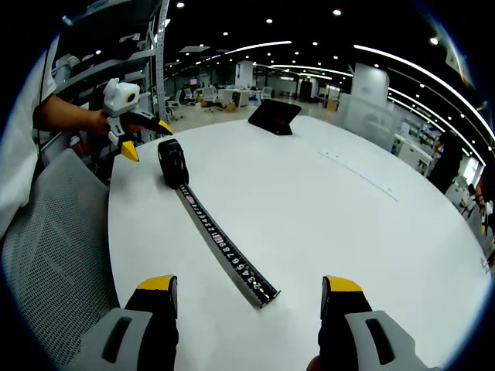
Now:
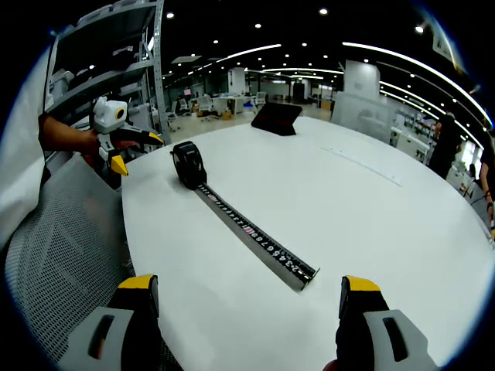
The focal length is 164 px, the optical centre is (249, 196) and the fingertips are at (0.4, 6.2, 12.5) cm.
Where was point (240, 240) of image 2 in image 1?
[209, 249]
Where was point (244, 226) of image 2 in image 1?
[214, 233]
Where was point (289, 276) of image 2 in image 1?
[249, 293]
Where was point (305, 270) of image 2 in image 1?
[266, 289]
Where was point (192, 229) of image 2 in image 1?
[166, 232]
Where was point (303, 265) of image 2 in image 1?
[265, 283]
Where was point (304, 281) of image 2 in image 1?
[263, 301]
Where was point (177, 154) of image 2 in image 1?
[160, 152]
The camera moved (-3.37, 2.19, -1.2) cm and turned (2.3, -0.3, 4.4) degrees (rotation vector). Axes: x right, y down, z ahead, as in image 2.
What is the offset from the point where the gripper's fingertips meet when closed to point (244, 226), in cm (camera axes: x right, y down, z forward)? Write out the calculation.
Match in image 1: (214, 233)
Lens distortion: small
Corrected for the turn = (214, 233) rotated by (-2.3, 0.3, -4.4) degrees = (218, 243)
Disparity in x = 218 - 244 = -26 px
Pixels from centre = 218 - 249 = -31 px
Depth = (focal length * move right - pixels from centre * move ahead) / disparity = (164 * (-3.37) - (-31) * (-1.2)) / (-26) = (-552.68 - 37.2) / (-26) = -589.88 / (-26) = 22.7 cm
Right of the camera = (x - centre x) * depth / focal length = (244 - 249) * 22.7 / 164 = -0.7 cm
Down from the camera = (y - centre y) * depth / focal length = (226 - 196) * 22.7 / 164 = 4.2 cm
From the fingertips = (right, down, depth) - fingertips = (-0.7, 4.2, 22.7) - (0.4, 6.2, 12.5) = (-1.1, -2.0, 10.2) cm
Between the fingers? no
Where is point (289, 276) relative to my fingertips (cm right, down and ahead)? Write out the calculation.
Match in image 1: (249, 293)
Lens distortion: too large to triangulate
Estimated depth ~ 16.4 cm
Right of the camera ~ 4.5 cm
Down from the camera ~ 8.9 cm
From the fingertips = (right, down, depth) - fingertips = (4.5, 8.9, 16.4) - (0.4, 6.2, 12.5) = (4.1, 2.7, 3.9) cm
Between the fingers? no
